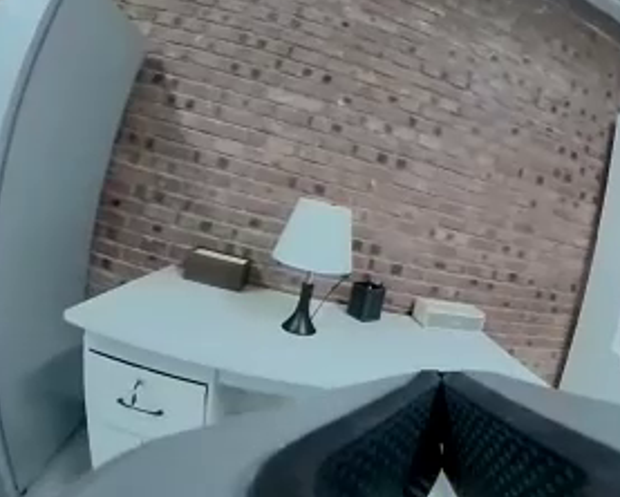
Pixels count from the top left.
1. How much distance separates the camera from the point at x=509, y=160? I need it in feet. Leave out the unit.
4.0
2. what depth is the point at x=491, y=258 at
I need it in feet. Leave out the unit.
4.2
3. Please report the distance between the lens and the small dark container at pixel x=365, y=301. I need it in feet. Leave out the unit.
3.7
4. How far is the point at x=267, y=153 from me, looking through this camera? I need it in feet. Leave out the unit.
4.1
